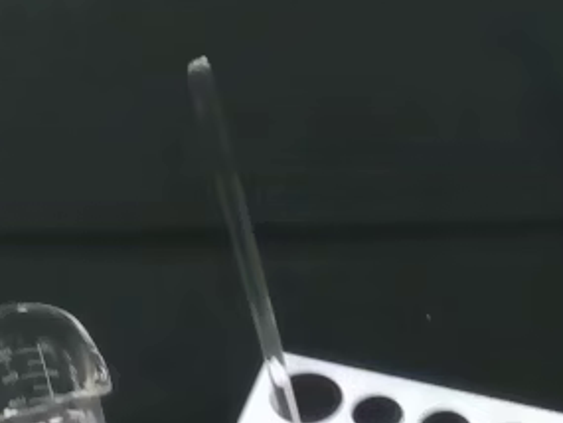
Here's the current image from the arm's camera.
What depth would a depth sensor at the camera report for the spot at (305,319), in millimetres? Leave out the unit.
661
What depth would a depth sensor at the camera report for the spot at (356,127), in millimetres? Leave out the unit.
793
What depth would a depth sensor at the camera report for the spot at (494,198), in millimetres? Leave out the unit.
734
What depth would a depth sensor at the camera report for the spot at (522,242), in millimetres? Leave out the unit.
703
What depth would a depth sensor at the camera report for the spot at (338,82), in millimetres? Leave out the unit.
832
